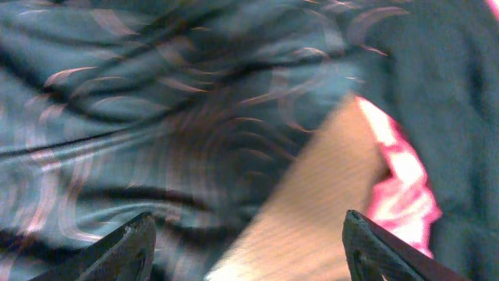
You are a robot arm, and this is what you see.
Measured from the fingertips, the navy garment at [168, 96] is 148 mm away.
